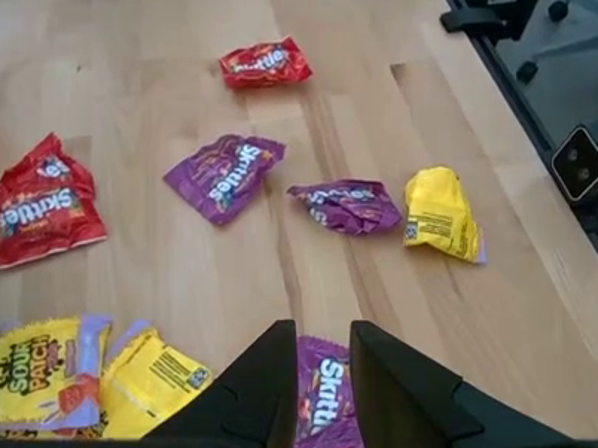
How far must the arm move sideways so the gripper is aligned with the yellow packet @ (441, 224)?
3.8 in right.

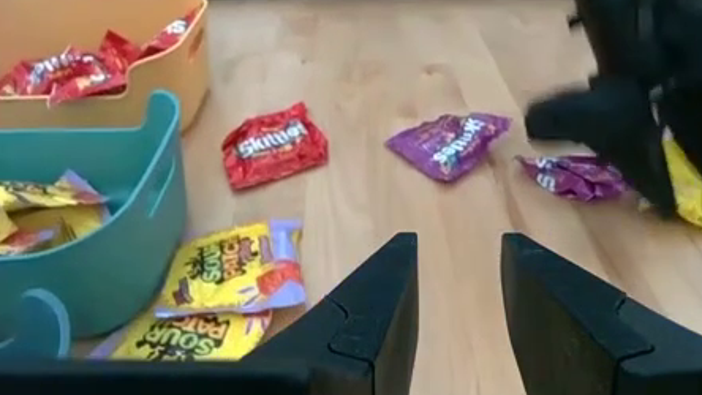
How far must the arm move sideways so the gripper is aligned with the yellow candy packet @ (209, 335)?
4.7 in left.

